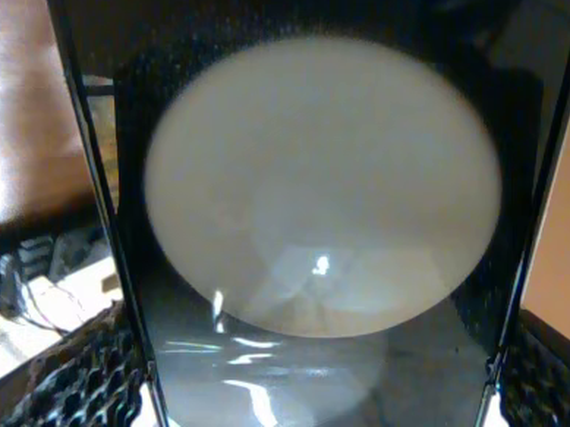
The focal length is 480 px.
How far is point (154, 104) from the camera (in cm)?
6.9
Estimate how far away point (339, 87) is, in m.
0.068
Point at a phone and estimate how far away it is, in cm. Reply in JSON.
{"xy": [324, 47], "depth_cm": 6.6}
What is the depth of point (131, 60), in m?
0.067
